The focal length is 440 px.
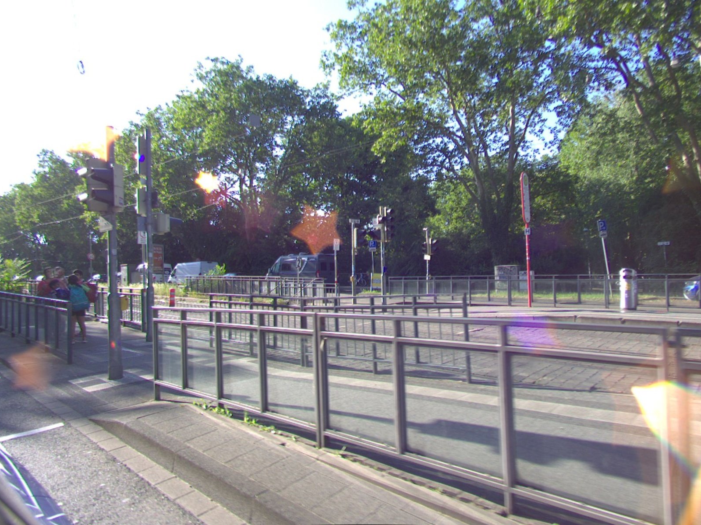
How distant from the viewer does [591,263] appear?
88.3ft

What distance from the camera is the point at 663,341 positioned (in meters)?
8.42

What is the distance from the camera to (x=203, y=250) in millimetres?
47603

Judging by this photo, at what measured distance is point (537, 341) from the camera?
8.74 metres

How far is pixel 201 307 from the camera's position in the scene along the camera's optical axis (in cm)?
2129

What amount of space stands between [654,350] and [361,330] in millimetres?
6382

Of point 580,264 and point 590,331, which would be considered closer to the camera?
point 590,331

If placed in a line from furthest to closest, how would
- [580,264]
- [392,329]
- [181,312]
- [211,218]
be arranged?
1. [211,218]
2. [580,264]
3. [181,312]
4. [392,329]

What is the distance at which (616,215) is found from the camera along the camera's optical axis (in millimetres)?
41097

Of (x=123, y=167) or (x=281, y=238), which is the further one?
(x=123, y=167)

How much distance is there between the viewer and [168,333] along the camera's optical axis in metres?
11.8

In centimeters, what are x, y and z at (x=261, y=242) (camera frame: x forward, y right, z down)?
(4308, -867, -189)

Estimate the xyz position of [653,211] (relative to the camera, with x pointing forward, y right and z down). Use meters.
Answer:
(23.24, 16.56, -2.69)

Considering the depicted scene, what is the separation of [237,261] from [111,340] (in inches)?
1370

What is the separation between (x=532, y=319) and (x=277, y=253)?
110ft

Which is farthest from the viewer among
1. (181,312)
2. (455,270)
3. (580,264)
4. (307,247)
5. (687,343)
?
(307,247)

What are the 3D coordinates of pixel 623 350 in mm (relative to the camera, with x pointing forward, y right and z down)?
(7798, 4986, 1556)

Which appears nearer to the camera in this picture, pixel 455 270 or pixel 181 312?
pixel 181 312

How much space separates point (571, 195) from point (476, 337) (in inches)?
931

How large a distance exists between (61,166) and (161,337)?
63.2 meters

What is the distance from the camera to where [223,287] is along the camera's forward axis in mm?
21241

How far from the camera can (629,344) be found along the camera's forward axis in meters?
8.18

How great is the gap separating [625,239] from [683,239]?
19321mm
